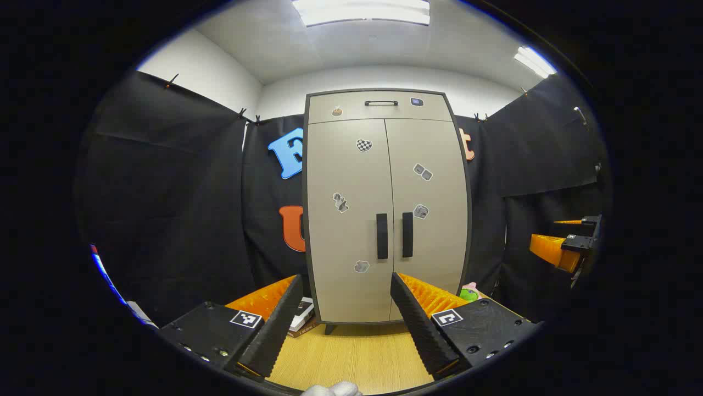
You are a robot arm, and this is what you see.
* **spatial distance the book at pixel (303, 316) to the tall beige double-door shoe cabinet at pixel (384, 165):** 31 in
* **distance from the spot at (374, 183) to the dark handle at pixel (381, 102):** 14 in
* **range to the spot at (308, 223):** 21 in
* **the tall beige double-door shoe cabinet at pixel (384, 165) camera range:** 21 in
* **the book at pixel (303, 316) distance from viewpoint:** 24 in
